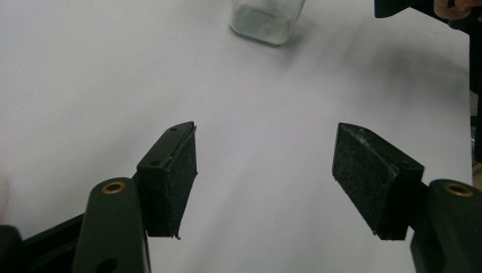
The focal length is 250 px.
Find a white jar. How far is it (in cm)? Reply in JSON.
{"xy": [263, 19], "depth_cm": 26.7}
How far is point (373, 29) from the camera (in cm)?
34.3
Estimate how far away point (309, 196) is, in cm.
20.6
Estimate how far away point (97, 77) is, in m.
0.22
